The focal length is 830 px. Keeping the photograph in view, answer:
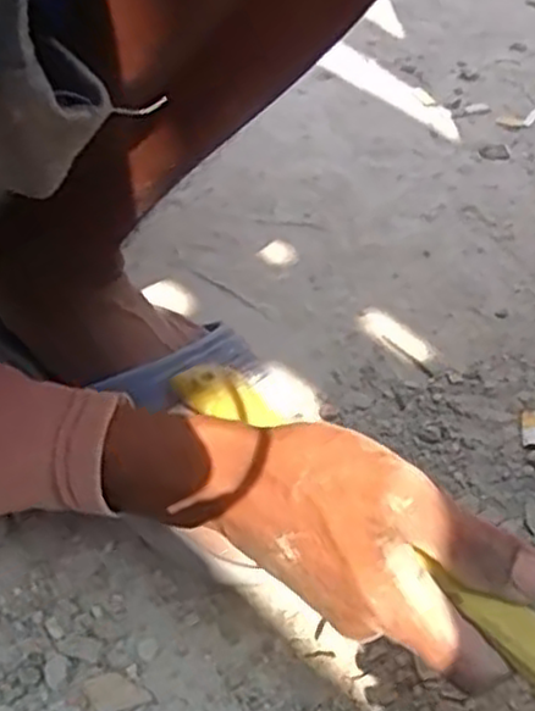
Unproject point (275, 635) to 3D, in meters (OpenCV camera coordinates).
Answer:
(0.004, 0.142, 0.409)

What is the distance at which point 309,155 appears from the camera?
2.281 ft

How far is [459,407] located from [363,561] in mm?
248

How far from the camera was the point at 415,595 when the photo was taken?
0.292 meters

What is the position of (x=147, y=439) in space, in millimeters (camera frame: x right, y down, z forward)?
(-49, 36, 344)

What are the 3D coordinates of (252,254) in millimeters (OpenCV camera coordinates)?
(-10, -71, 615)

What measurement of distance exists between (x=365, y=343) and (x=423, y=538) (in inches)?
10.72

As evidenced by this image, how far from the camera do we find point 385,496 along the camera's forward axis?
0.294 m

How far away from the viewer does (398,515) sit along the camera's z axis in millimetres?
293

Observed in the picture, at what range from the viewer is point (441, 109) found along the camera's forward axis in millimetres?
760

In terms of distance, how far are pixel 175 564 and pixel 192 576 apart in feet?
0.036

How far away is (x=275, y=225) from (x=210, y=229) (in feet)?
0.164

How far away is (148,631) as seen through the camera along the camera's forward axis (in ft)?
1.334

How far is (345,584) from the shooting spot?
0.975 feet

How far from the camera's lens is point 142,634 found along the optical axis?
40.5cm

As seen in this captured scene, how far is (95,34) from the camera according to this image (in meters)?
0.280
